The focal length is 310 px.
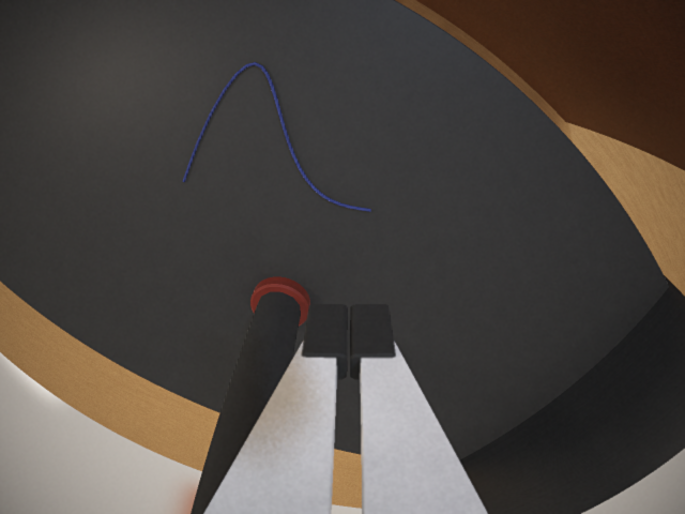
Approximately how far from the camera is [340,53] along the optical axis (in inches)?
11.42

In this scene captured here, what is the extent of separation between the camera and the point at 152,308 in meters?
0.496

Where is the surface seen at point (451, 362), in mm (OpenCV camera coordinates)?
(204, 198, 541)

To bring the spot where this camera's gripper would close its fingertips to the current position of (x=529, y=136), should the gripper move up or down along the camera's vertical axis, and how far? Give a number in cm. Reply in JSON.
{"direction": "up", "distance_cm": 16.8}

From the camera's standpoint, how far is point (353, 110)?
325mm

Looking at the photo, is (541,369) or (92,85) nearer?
(92,85)

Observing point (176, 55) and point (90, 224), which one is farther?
point (90, 224)

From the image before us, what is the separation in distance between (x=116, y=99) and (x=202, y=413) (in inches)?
104.36

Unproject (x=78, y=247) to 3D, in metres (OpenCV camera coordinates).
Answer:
(-0.485, -0.017, 0.432)

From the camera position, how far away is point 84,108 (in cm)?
30.6

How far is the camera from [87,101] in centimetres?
30.1

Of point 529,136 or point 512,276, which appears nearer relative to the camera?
point 529,136

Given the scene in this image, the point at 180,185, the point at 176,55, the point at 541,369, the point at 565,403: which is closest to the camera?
the point at 176,55

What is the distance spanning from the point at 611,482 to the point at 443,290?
2.039 ft

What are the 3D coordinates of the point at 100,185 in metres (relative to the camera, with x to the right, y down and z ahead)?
(-0.372, -0.109, 0.371)

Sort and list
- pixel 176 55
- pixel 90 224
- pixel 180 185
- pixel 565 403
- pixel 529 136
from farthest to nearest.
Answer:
1. pixel 565 403
2. pixel 90 224
3. pixel 180 185
4. pixel 529 136
5. pixel 176 55

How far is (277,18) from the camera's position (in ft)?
0.880

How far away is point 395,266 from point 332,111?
0.222 meters

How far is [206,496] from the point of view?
169 millimetres

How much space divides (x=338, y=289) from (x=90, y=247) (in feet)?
1.471

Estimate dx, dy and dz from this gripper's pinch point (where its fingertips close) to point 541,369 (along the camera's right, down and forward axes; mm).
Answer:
(438, 234, 481)

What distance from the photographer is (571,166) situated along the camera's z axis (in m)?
0.339

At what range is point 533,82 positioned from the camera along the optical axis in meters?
0.898

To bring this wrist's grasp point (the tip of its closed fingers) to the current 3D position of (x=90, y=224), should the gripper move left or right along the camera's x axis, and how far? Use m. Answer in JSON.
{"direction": "left", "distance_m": 0.427}

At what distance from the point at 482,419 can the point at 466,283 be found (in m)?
0.467

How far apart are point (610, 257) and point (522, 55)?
73.5cm

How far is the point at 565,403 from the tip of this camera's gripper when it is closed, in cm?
85.3
